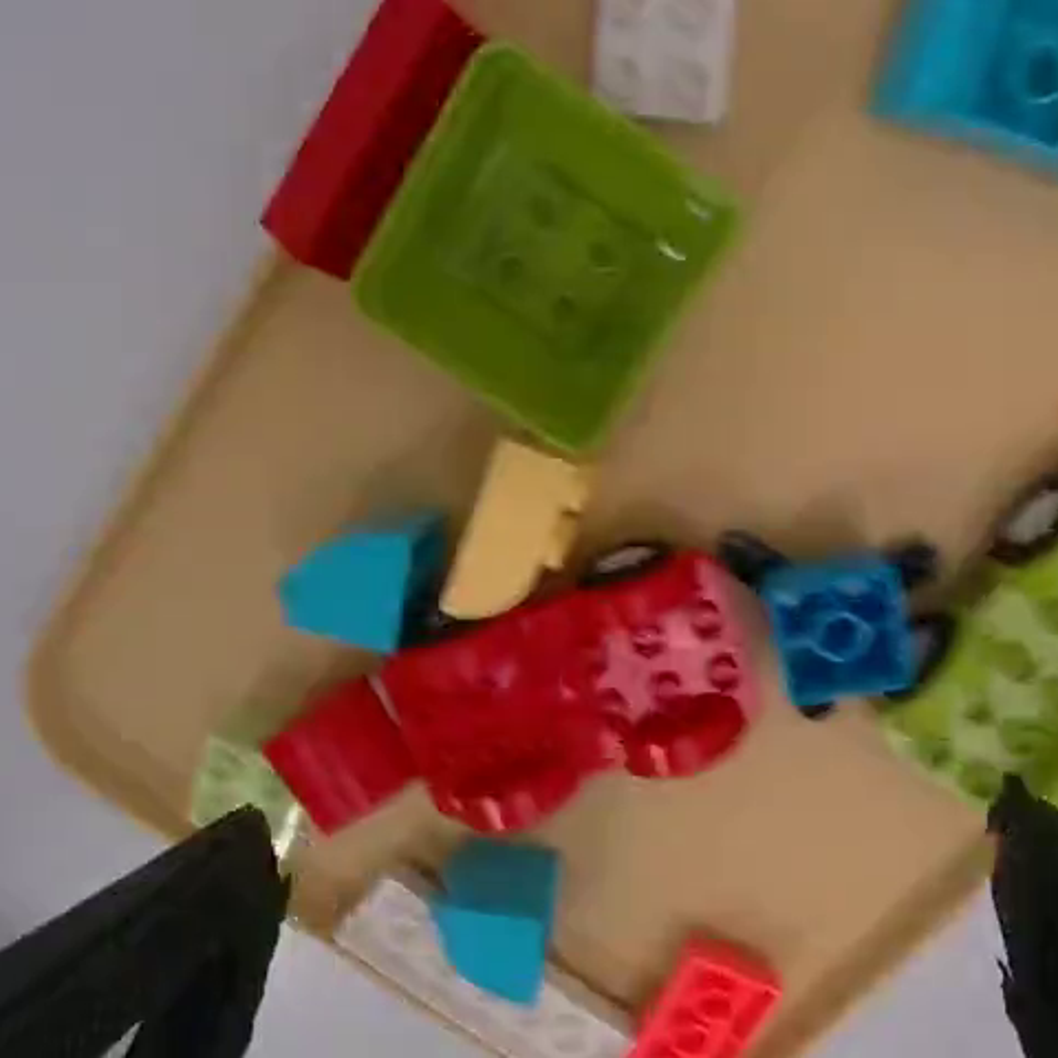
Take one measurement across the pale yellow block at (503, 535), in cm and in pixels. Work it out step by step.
Physical size ≈ 2.6 cm
Edges: (467, 522), (565, 557)
Size in pixels = √((565 - 467)² + (557 - 522)²) = 104 px
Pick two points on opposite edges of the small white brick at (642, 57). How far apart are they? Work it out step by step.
Physical size ≈ 3.3 cm
Edges: (594, 54), (730, 63)
Size in pixels = √((730 - 594)² + (63 - 54)²) = 136 px
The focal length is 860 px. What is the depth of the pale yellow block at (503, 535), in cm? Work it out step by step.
Distance = focal length · physical size / size in pixels = 860 · 2.6 / 104 = 21.5 cm
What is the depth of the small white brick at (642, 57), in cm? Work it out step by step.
Distance = focal length · physical size / size in pixels = 860 · 3.3 / 136 = 20.9 cm
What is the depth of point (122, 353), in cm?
24.4
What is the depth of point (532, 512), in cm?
21.3
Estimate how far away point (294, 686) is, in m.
0.264
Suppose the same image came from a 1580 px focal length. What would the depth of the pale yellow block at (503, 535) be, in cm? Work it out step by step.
Distance = focal length · physical size / size in pixels = 1580 · 2.6 / 104 = 39.5 cm
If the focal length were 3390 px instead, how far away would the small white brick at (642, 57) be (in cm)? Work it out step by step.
Distance = focal length · physical size / size in pixels = 3390 · 3.3 / 136 = 82.3 cm
